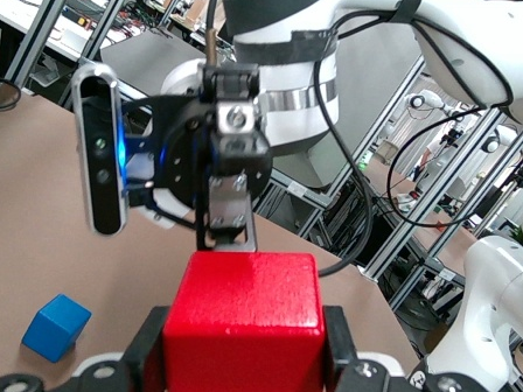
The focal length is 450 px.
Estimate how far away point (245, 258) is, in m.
0.17
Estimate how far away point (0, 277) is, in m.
0.60
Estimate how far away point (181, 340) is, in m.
0.13
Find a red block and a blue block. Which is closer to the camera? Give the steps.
Red block: at (243, 329), depth ≈ 13.2 cm
Blue block: at (56, 326), depth ≈ 53.2 cm
Compare the depths: 13.2 < 53.2
Closer: red block
